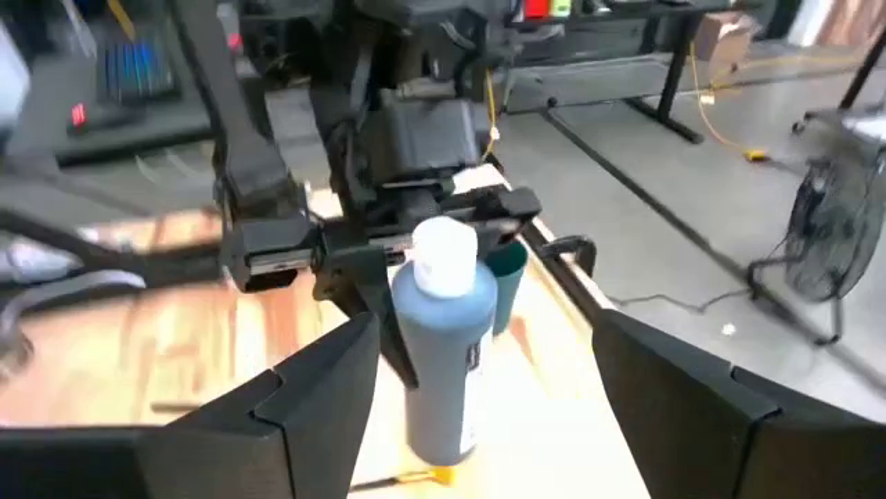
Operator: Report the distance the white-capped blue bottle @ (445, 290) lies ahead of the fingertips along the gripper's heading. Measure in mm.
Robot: 79 mm.
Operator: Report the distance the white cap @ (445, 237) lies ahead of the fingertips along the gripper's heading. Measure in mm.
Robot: 83 mm.
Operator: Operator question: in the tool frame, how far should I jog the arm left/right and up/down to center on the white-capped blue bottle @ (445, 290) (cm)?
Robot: Left: 1.4 cm; down: 2.9 cm.
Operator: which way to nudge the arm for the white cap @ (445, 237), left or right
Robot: Left.
